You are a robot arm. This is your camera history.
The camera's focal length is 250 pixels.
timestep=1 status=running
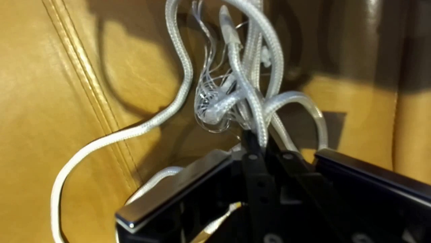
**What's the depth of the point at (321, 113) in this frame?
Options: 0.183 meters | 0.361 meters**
0.183 meters

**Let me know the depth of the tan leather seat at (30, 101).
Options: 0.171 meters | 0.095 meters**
0.171 meters

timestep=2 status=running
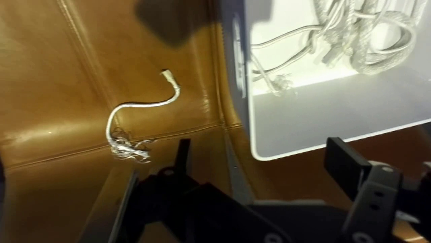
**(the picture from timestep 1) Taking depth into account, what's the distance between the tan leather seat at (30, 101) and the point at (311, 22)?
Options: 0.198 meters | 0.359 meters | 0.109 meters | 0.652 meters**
0.198 meters

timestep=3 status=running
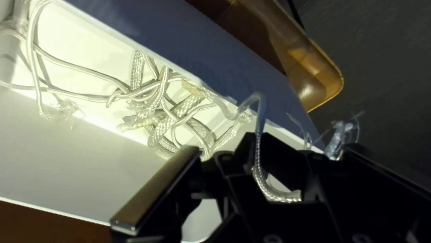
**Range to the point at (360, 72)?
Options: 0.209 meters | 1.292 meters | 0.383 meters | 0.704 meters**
1.292 meters

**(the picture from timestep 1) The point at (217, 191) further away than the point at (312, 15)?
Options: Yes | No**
No

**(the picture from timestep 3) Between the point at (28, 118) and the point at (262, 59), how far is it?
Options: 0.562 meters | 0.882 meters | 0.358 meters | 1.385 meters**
0.358 meters

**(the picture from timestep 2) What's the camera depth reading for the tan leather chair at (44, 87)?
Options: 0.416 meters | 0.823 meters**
0.416 meters

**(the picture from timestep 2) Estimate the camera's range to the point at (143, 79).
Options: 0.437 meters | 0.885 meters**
0.437 meters

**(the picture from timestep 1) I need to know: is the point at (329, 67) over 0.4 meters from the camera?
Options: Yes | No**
No

